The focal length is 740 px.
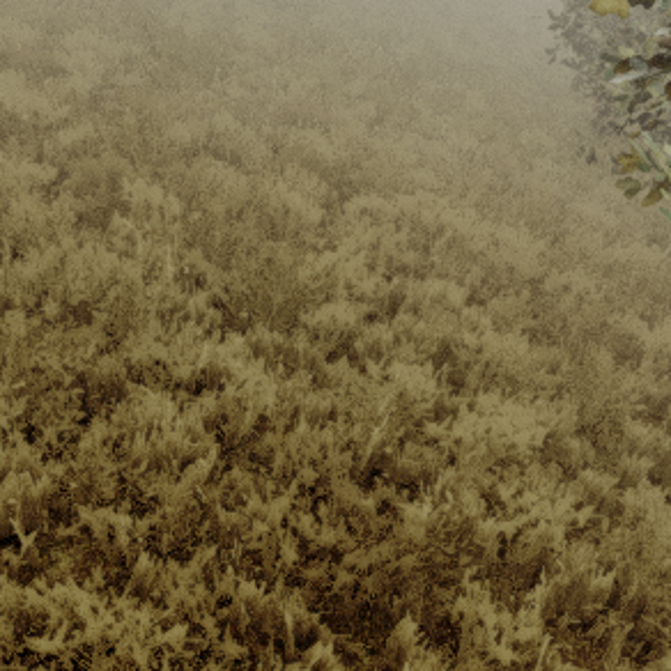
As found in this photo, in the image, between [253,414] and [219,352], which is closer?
[253,414]

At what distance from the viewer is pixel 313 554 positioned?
12.8 ft

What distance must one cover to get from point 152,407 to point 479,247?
3819 millimetres

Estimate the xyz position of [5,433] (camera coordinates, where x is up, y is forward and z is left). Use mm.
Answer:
(-569, 4076, 1887)

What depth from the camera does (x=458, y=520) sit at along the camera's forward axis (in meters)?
3.96

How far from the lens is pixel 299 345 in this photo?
5.26m

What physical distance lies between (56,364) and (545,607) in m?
2.91

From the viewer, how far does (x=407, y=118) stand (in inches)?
449

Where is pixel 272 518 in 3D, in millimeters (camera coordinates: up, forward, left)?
(-870, 3381, 302)

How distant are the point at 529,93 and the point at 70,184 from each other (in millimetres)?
9519

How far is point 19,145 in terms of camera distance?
707 cm

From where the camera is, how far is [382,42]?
15401 millimetres

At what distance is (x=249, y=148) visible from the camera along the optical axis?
8.34m

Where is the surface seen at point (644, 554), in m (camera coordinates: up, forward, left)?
(-1.16, 3.82, -1.61)

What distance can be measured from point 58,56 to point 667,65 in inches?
288

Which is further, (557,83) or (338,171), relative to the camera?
(557,83)

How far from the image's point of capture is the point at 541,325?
21.5 feet

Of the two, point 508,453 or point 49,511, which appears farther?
point 508,453

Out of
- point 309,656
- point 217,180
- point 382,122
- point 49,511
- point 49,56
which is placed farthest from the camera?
point 382,122

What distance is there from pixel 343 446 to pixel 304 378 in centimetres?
77

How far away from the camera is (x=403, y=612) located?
11.6 ft

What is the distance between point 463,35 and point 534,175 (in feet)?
34.5

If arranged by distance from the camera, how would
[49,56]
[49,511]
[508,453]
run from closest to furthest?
[49,511] < [508,453] < [49,56]
